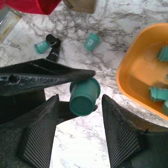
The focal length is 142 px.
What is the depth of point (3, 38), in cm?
56.4
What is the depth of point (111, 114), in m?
0.096
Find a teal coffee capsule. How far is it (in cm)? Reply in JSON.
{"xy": [84, 96], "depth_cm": 13.3}
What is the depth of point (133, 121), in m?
0.080
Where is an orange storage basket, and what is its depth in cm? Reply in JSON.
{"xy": [136, 75], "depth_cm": 33.4}
